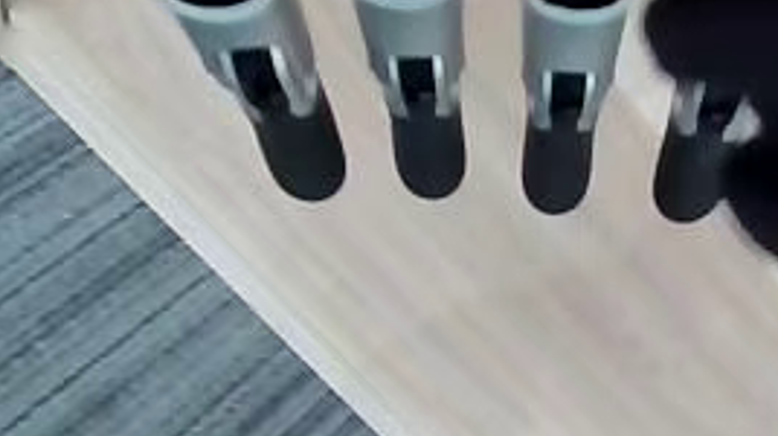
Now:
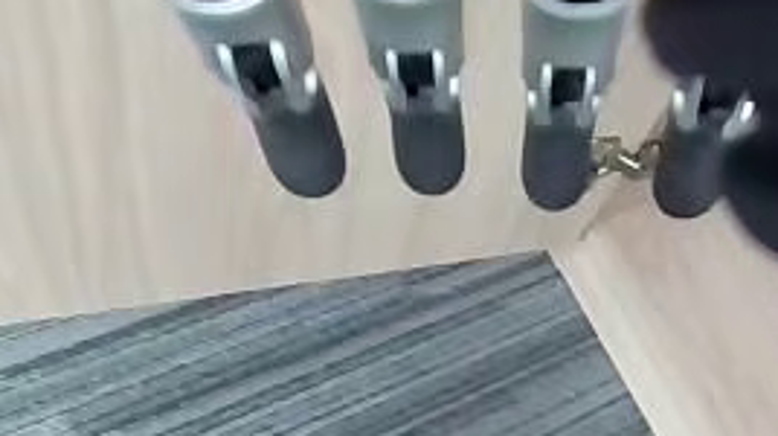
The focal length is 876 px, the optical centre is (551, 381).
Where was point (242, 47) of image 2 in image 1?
on the gripper
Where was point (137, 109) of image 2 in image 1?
out of view
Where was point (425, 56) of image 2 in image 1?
on the gripper
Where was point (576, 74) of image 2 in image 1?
on the gripper
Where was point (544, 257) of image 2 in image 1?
out of view
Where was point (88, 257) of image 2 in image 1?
out of view
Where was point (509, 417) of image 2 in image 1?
out of view
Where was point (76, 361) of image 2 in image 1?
out of view
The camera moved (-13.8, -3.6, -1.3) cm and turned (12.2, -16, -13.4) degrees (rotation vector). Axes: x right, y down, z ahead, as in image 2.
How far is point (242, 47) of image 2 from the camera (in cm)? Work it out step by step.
Match in image 1: it moves with the camera, so can't triangulate
Depth ≈ 11.6 cm
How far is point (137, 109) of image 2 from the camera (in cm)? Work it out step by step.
Match in image 1: out of view, so can't triangulate
Depth ≈ 34.1 cm
